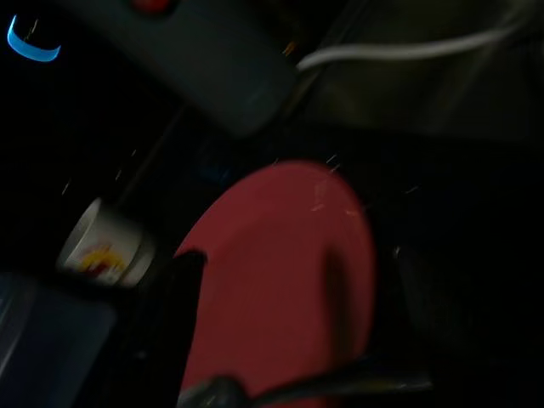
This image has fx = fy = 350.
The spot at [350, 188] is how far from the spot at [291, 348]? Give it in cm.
10.7 cm
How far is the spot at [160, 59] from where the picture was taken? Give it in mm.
310 mm
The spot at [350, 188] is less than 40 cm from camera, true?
yes
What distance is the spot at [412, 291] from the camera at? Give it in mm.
90 mm
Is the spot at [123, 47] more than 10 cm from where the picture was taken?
yes
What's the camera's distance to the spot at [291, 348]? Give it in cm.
19.2 cm
